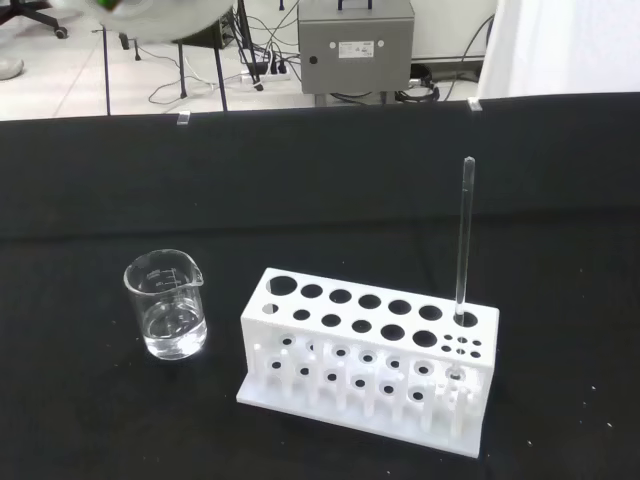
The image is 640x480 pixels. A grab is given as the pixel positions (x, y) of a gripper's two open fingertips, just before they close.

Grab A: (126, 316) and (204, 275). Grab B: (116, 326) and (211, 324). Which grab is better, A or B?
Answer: A

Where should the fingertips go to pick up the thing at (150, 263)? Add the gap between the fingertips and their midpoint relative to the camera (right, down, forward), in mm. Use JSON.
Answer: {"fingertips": [[120, 303], [211, 279]], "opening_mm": 90, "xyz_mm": [-157, 51, 616]}

